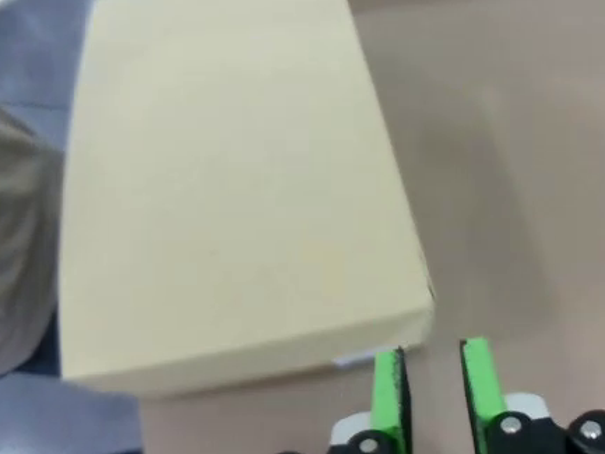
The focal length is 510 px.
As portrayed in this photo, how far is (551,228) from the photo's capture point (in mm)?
382

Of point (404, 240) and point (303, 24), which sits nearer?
point (404, 240)

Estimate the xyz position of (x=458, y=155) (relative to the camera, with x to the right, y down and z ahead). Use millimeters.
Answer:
(134, -63, 423)

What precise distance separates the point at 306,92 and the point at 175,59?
108 millimetres

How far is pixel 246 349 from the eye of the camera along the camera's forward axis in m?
0.262

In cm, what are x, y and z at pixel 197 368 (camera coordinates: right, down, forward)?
(-6.2, 8.1, 28.3)

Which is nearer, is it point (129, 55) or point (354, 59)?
point (354, 59)

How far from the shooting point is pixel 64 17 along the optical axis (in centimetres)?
198.2

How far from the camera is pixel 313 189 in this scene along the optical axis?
29.3 centimetres

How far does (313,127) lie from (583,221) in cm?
24.3

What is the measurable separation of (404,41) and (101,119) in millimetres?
306

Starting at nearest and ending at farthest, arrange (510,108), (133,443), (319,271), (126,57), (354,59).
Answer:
(319,271), (354,59), (126,57), (510,108), (133,443)

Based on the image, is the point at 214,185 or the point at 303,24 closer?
the point at 214,185

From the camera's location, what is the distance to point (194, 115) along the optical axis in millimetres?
329

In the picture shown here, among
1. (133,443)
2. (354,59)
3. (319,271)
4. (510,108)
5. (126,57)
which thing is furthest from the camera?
(133,443)

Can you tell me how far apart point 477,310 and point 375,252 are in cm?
14.1

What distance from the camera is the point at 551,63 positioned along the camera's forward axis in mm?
449

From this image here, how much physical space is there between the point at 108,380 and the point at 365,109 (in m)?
0.228

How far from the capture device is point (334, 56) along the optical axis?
335mm

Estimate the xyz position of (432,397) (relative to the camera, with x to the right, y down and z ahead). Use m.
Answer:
(0.093, 0.124, 0.347)

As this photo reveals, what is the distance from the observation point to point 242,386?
0.374 metres

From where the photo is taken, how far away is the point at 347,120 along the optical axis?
311 millimetres

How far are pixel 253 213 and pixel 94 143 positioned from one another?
135mm
